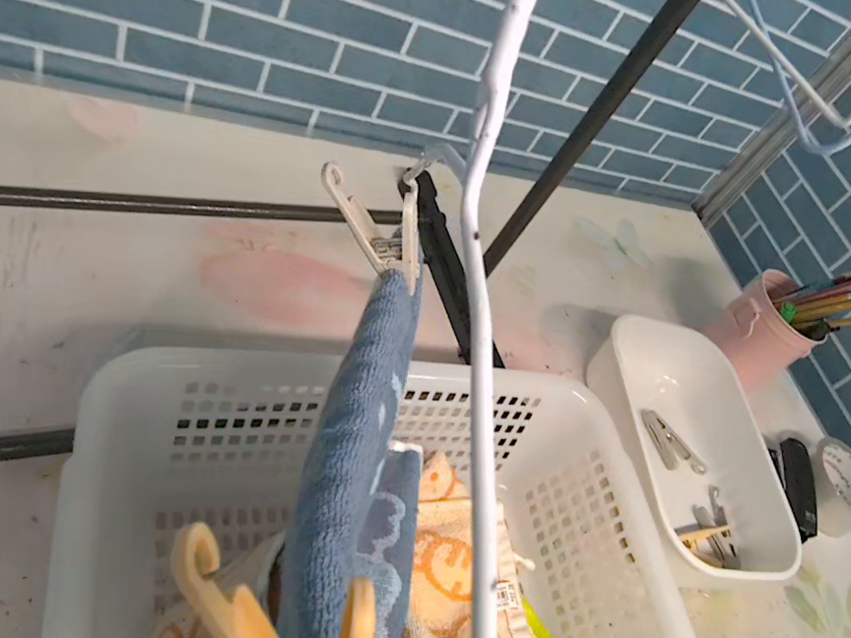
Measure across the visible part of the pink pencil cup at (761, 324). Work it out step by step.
Actual size ~ 8.9 cm
Edge pixels: (740, 295), (791, 363)
Size in pixels = sqrt((791 - 740)**2 + (363 - 295)**2) = 85 px
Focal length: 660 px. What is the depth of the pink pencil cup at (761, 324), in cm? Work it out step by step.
Distance from the camera = focal length * actual size / size in pixels = 660 * 8.9 / 85 = 69.1 cm
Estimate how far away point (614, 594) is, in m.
0.445
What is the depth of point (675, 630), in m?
0.414
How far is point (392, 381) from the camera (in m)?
0.261
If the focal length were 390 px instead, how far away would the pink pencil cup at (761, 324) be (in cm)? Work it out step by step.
Distance from the camera = focal length * actual size / size in pixels = 390 * 8.9 / 85 = 40.8 cm
